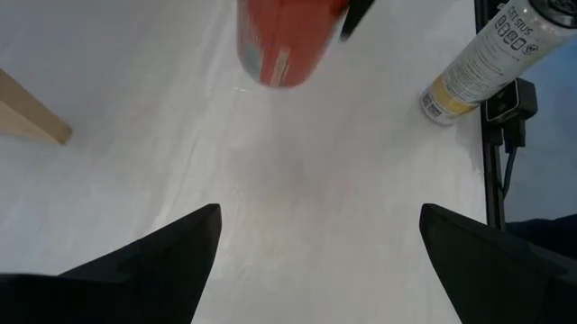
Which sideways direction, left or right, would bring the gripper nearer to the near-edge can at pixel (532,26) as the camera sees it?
right
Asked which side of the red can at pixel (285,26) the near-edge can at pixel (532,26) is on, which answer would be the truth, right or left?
right
